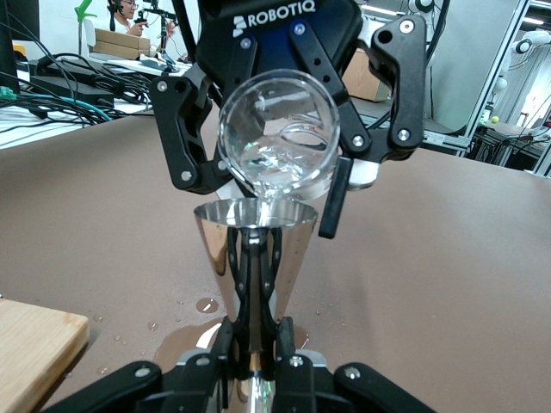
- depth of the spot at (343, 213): 486 mm.
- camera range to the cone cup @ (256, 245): 111 mm.
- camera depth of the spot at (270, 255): 114 mm.
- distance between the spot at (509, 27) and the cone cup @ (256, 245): 1994 mm.
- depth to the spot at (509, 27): 1545 mm.
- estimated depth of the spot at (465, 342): 283 mm.
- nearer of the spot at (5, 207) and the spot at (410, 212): The spot at (5, 207).
